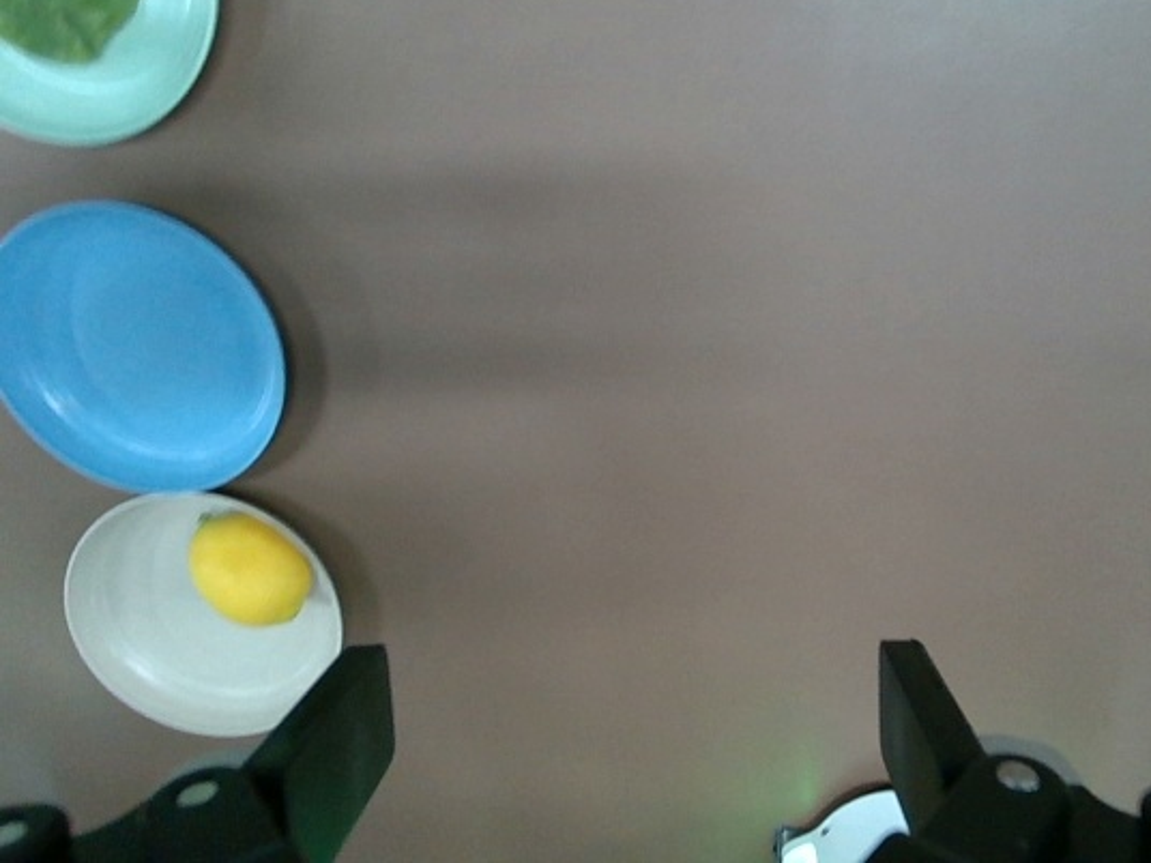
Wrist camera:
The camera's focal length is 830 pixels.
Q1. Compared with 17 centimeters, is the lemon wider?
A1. No.

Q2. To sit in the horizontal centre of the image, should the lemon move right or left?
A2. Right.

